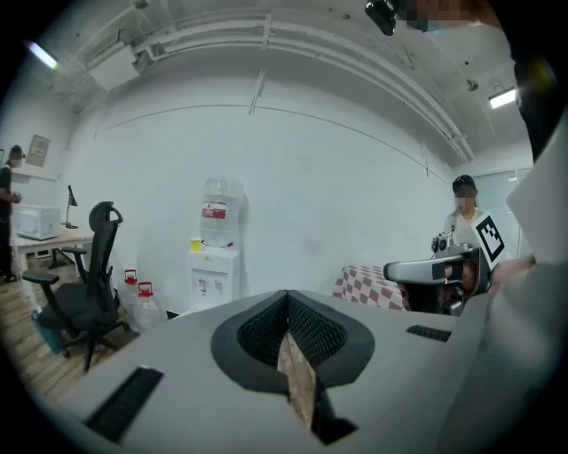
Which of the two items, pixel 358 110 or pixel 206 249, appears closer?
pixel 206 249

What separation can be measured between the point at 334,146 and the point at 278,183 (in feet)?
2.18

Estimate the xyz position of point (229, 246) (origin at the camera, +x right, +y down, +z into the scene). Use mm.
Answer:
(-375, 132, 862)

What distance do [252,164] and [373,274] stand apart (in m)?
1.29

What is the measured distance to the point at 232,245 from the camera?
2.931ft

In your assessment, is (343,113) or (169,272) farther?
(343,113)

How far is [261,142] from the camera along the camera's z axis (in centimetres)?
102.3

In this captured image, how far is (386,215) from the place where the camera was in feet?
4.04

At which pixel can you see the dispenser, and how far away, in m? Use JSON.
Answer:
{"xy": [215, 277], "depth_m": 0.761}

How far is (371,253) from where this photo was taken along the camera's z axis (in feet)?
3.99

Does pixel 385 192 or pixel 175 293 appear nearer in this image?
pixel 175 293

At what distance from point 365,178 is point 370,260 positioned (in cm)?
83.0

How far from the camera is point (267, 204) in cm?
105.5

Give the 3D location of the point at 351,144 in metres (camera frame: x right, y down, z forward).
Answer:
(0.663, -0.823, 1.142)

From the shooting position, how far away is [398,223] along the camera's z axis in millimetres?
1263

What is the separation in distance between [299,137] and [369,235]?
3.754 feet

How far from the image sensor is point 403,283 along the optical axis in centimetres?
13.9

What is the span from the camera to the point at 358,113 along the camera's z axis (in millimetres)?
1149
